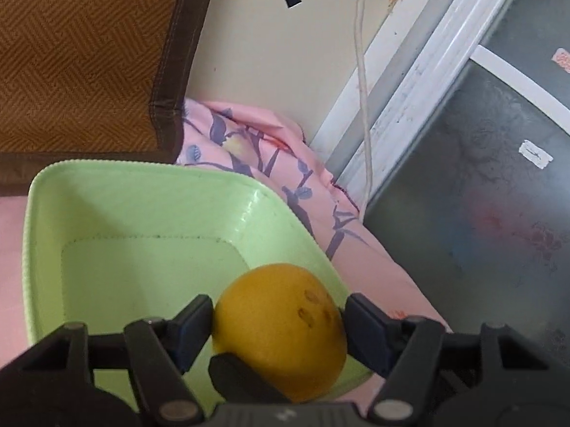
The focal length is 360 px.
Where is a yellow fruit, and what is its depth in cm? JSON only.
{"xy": [275, 316], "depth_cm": 13.1}
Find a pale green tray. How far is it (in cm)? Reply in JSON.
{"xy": [123, 242], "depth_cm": 23.3}
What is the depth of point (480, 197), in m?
0.39
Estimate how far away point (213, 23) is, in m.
0.33
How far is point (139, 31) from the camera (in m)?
0.27
